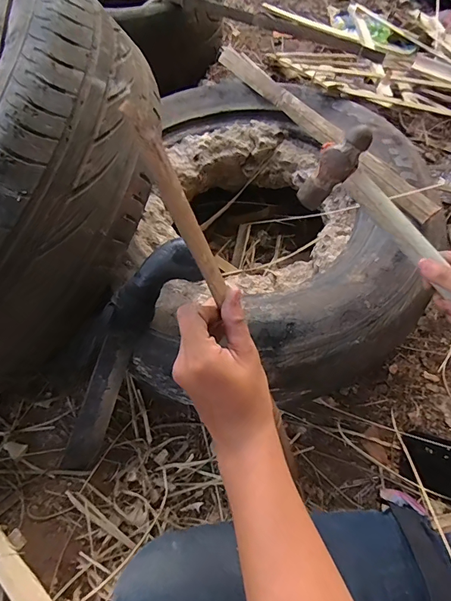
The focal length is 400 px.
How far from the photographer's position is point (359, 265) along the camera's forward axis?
500 millimetres

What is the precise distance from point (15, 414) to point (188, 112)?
588mm

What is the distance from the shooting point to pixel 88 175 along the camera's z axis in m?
0.399

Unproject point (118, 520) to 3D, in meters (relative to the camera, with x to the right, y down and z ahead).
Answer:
(-0.146, 0.299, 0.538)

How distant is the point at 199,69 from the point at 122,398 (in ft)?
2.841

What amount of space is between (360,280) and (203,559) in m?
0.346

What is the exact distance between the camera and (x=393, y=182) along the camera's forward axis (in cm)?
54.2

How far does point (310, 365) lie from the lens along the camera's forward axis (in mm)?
452

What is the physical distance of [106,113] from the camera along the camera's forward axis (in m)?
0.418

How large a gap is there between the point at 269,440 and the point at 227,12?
0.919m

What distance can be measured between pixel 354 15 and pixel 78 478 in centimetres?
126.1

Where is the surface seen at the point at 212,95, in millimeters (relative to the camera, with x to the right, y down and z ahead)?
(-24, -375, 725)

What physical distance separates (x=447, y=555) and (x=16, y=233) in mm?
528

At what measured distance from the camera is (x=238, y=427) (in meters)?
0.304

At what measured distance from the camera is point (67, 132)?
1.246 feet

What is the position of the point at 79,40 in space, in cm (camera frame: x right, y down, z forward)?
(-15.0, -26.7, 40.7)

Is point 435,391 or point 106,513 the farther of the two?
point 435,391

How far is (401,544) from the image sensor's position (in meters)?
0.403

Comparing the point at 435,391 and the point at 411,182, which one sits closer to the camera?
the point at 411,182

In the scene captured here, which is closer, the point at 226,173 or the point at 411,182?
the point at 411,182

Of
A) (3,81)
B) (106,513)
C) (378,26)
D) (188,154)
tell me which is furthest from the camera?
(378,26)

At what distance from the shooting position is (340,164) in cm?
41.2

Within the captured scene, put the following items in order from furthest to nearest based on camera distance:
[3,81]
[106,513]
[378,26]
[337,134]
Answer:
[378,26] > [337,134] > [106,513] > [3,81]
